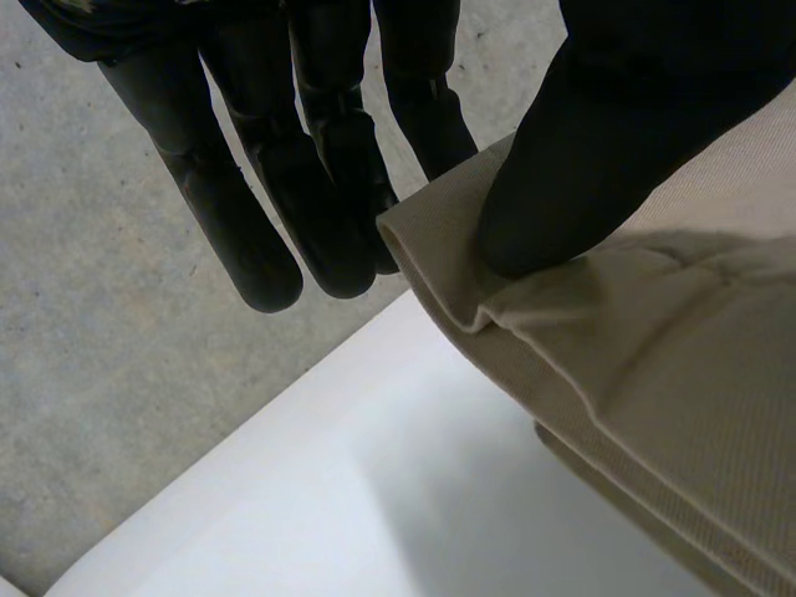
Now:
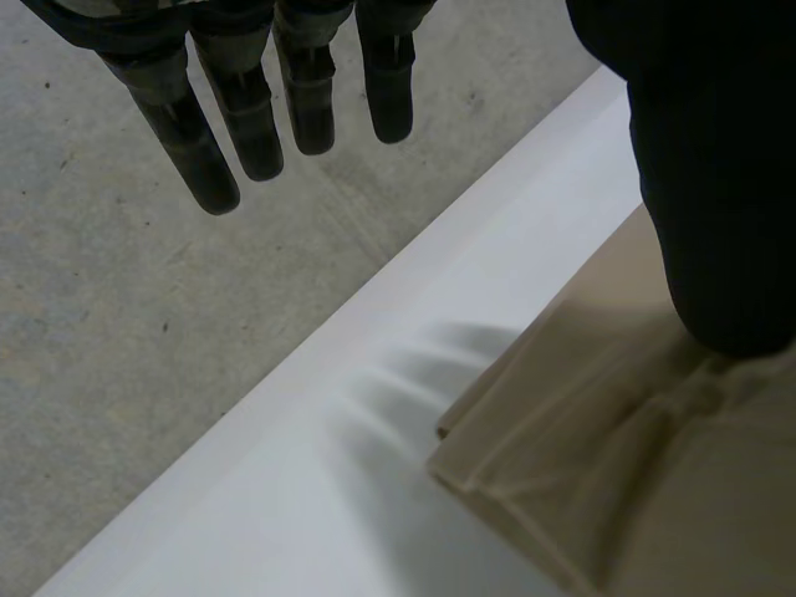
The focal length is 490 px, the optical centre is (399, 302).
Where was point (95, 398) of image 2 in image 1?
[198, 345]
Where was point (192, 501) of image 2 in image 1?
[282, 447]
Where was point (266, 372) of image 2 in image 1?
[348, 334]
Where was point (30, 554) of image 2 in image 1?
[143, 470]
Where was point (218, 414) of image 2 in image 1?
[303, 369]
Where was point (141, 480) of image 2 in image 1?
[233, 420]
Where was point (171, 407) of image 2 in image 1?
[262, 358]
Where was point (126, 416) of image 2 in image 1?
[223, 362]
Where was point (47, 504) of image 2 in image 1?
[157, 431]
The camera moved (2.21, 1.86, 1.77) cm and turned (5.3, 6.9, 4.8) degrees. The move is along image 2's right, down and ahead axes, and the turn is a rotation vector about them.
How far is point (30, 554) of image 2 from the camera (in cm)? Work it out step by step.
Match in image 1: (143, 470)
Lens distortion: small
Corrected for the turn = (143, 470) rotated by (-5.3, -6.9, -4.8) degrees = (69, 564)
Disparity in x = 69 - 30 = 39 px
Pixels from centre = 69 - 399 = -330 px
Depth = (focal length * move right - pixels from centre * move ahead) / disparity = (490 * 2.21 - (-330) * 1.77) / 39 = (1082.9 - (-584.1)) / 39 = 1667 / 39 = 42.7 cm
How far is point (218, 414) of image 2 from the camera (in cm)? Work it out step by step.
Match in image 1: (303, 369)
Lens distortion: small
Corrected for the turn = (303, 369) rotated by (-5.3, -6.9, -4.8) degrees = (246, 430)
Disparity in x = 246 - 218 = 28 px
Pixels from centre = 246 - 399 = -153 px
Depth = (focal length * move right - pixels from centre * move ahead) / disparity = (490 * 2.21 - (-153) * 1.77) / 28 = (1082.9 - (-270.81)) / 28 = 1353.71 / 28 = 48.3 cm
